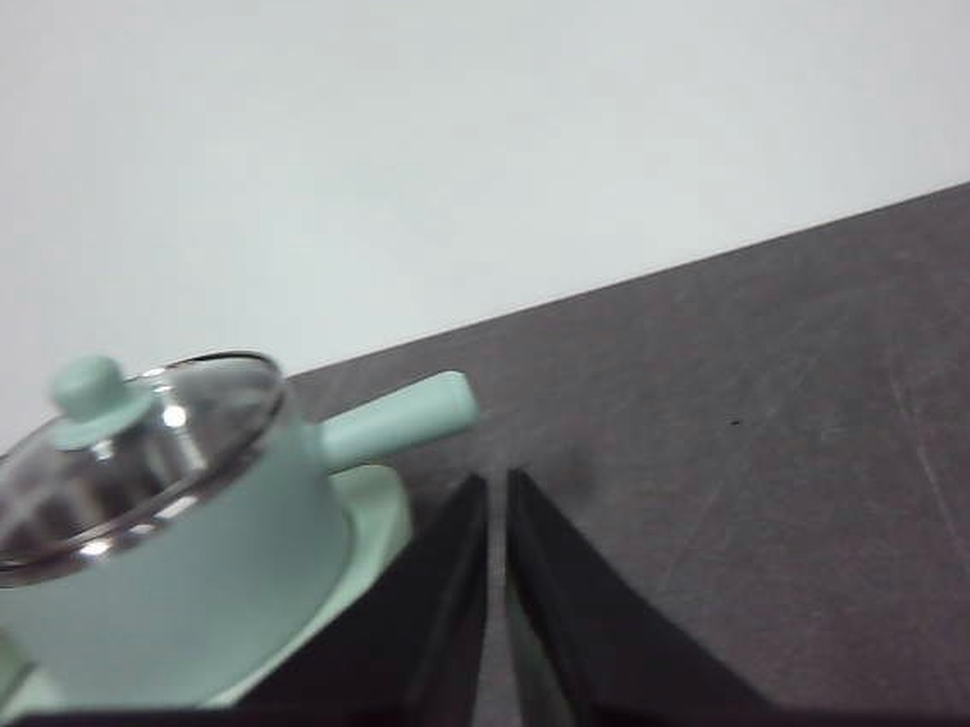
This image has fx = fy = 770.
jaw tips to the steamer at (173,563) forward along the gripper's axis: 14.9 centimetres
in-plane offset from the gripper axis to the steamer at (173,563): left 12.8 centimetres, down 13.3 centimetres
